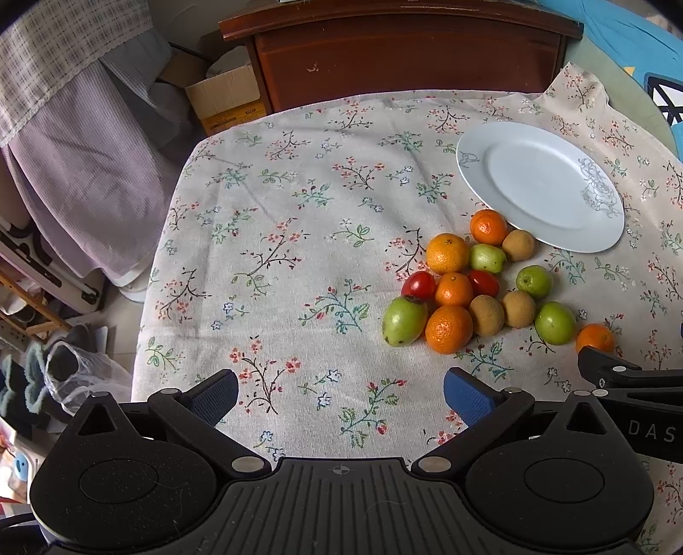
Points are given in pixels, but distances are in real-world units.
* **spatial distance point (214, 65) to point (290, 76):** 37.0 centimeters
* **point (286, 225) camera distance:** 28.4 centimeters
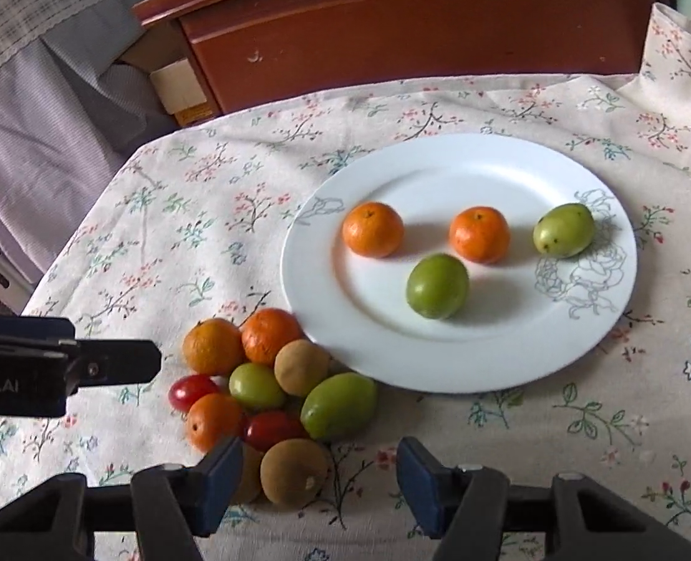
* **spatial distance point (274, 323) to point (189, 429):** 6.7 centimeters
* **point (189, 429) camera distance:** 20.0 centimeters
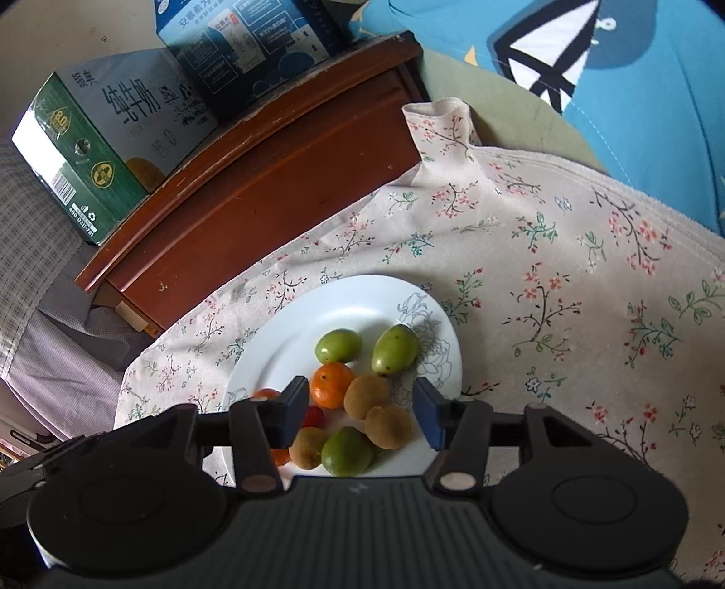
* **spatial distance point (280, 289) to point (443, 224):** 17.9 centimeters
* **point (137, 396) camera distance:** 38.7 centimeters
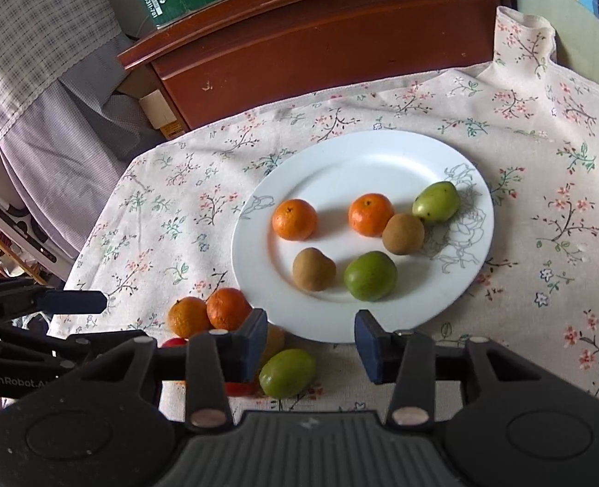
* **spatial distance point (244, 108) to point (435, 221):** 30.3 centimeters
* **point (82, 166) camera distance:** 56.5 centimeters
